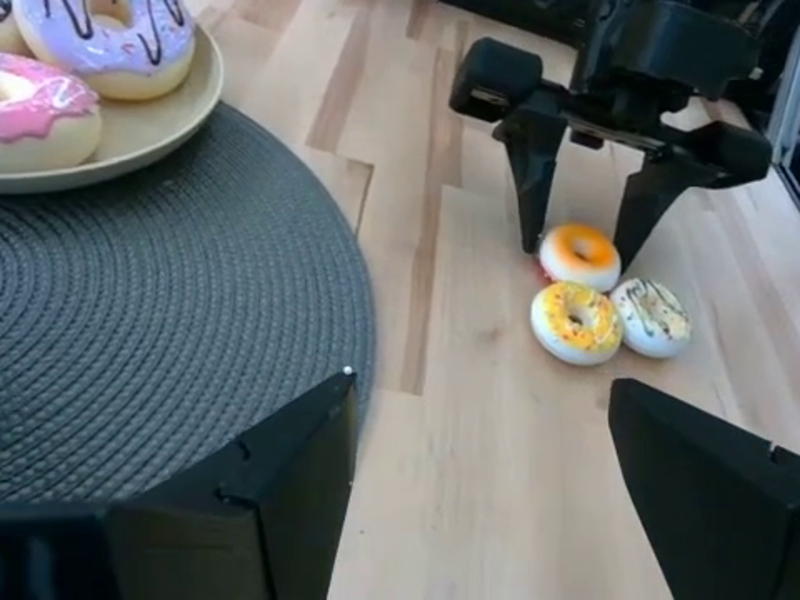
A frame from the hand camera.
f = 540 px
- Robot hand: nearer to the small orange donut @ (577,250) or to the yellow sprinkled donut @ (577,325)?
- The yellow sprinkled donut.
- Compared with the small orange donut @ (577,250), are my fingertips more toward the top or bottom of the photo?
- Bottom.
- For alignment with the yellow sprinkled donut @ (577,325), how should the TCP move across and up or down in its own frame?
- 5.7 cm to the right, 4.7 cm down.
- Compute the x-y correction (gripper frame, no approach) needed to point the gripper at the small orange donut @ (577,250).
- 6.7 cm to the right, 2.3 cm down.
